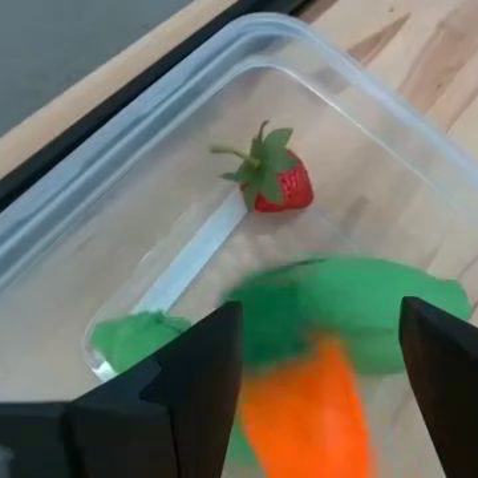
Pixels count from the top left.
If this image had been mistakenly mirrored left-to-right, on which side of the tupperware seen at (x=436, y=194) would the strawberry seen at (x=279, y=185) appear, right or left? right
Sweeping the tupperware seen at (x=436, y=194) closer to the strawberry seen at (x=279, y=185): fingers go on which side of the tupperware seen at (x=436, y=194), right or left, in the camera view? right
